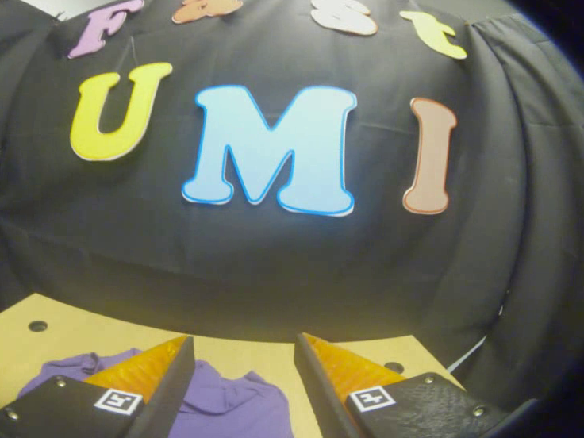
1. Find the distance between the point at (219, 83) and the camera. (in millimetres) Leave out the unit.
475
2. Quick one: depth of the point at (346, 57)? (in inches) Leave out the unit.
19.4
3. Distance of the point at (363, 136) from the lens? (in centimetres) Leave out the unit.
50.5
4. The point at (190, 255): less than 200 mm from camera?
No.
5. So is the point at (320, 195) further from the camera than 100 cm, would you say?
No.
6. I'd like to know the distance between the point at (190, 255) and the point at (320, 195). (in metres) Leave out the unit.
0.297
